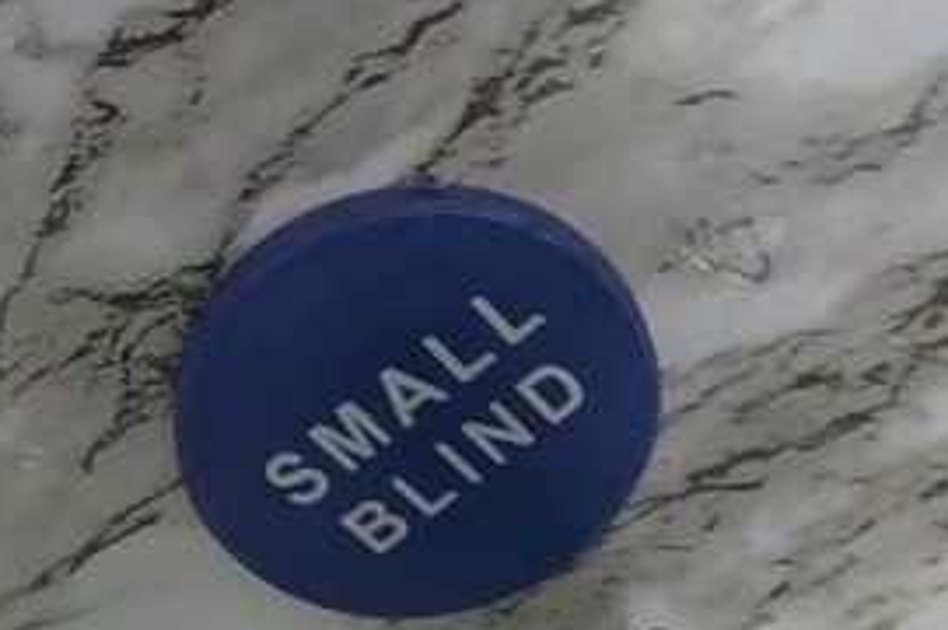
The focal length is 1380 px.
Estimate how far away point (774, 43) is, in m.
0.12
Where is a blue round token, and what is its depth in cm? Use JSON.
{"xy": [421, 372], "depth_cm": 13.1}
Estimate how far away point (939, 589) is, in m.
0.15
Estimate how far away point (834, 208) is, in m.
0.13
